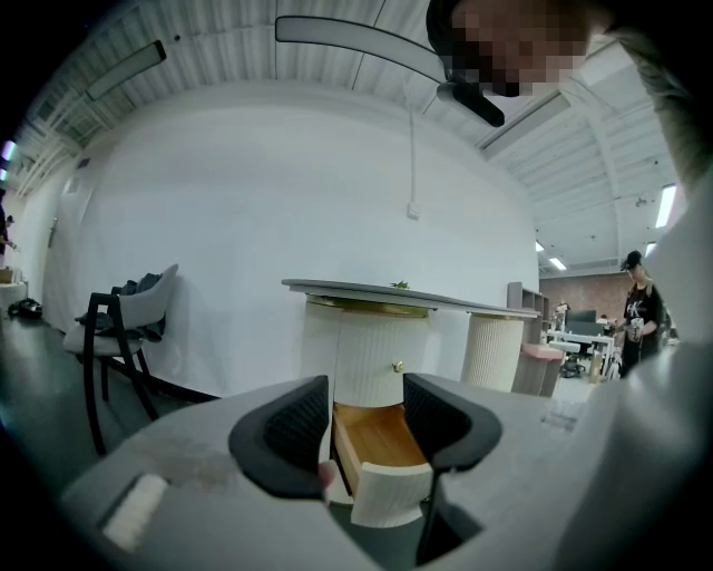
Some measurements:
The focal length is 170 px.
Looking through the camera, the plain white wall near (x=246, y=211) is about 0.74 m away.
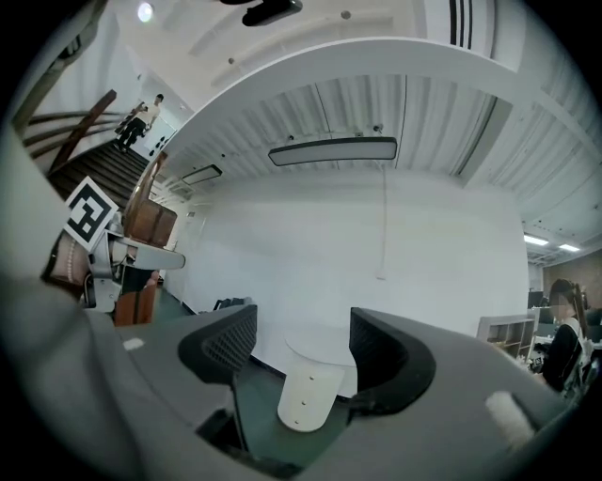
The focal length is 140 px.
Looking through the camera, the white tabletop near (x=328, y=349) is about 1.07 m away.
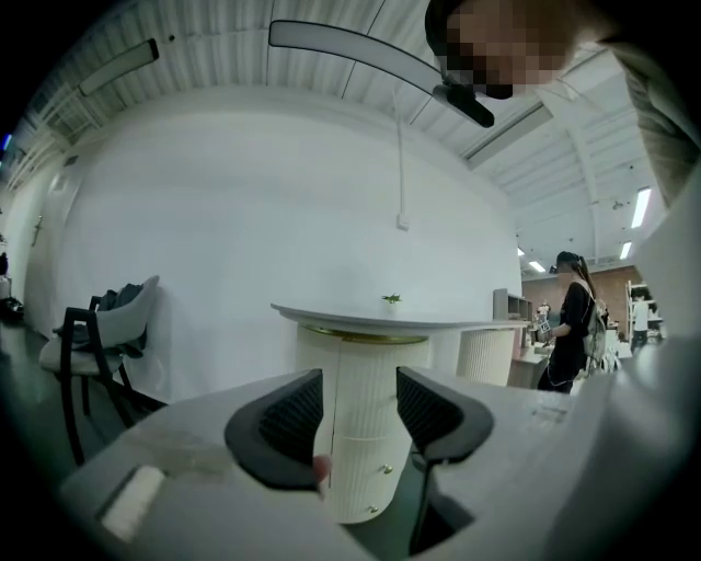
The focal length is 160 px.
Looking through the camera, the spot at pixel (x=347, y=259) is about 0.85 m away.
